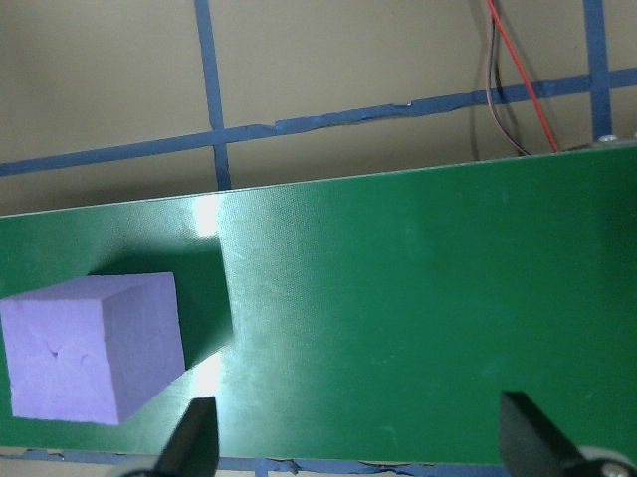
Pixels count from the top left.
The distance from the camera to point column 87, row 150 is 342 mm.
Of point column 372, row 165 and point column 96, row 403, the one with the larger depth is point column 372, row 165.
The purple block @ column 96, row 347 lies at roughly 211 mm from the camera.
